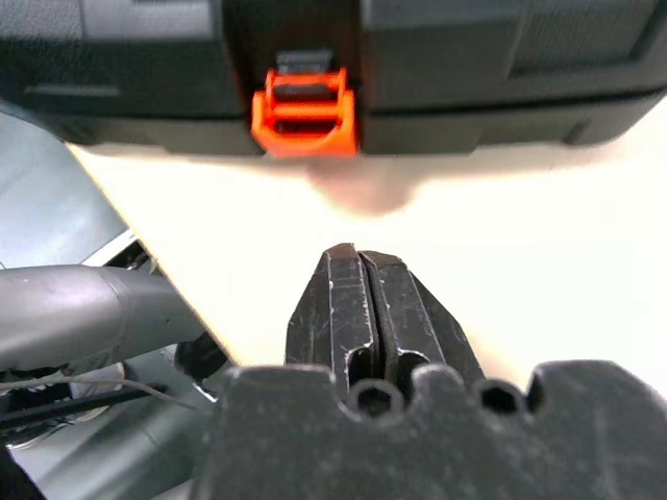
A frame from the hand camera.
(1) what's the real distance pixel column 416, row 198 to the latch seen at column 305, row 109
1. 49 mm 2. 105 mm
Solution: 1
(2) Could you work out the distance between pixel column 257, row 41 and pixel column 324, row 299?
1. 77 mm 2. 137 mm
Solution: 1
(3) Need depth of the latch seen at column 305, row 109 from the camera.
1. 76 mm 2. 113 mm 3. 169 mm
Solution: 2
